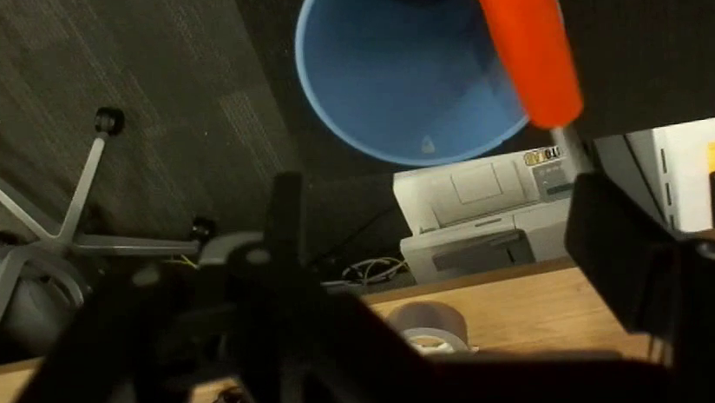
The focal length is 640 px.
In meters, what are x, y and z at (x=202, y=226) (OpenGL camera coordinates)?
(-0.480, -0.076, -1.959)

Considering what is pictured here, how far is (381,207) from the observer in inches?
70.80

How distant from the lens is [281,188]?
5.95 inches

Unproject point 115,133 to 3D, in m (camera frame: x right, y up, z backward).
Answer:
(-0.695, 0.196, -1.804)

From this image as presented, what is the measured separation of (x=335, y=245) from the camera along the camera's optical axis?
189.5cm

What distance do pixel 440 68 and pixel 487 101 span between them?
1.64 inches

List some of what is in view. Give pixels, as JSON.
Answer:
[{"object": "screwdriver", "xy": [516, 0]}]

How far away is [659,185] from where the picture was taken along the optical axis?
1.020 metres

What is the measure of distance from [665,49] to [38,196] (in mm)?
2002

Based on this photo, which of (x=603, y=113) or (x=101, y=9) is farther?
(x=101, y=9)

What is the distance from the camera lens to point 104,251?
1.804m

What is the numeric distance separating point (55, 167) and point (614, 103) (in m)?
1.854

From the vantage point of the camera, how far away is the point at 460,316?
2.684 feet

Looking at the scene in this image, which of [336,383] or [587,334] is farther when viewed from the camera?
[587,334]

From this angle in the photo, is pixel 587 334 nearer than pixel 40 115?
Yes

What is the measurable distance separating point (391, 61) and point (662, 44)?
189 mm

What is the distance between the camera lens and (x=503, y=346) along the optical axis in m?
0.842

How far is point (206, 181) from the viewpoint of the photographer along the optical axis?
1.885 metres
